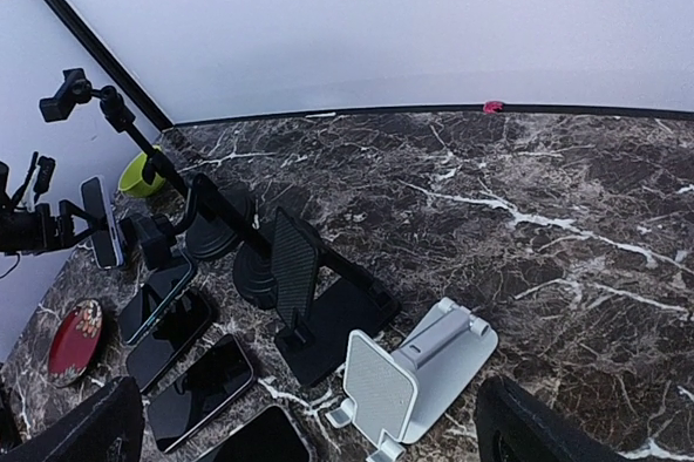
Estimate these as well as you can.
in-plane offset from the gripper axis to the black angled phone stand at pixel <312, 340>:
2 millimeters to the right; 141 millimeters down
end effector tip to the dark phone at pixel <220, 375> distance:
322 millimeters
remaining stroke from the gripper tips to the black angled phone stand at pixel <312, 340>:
163 millimeters
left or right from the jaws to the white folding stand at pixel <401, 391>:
Right
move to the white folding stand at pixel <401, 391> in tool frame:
57 millimeters to the right; 115 millimeters down; 90 millimeters forward
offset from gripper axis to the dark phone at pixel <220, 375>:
90 millimeters to the left; 235 millimeters down
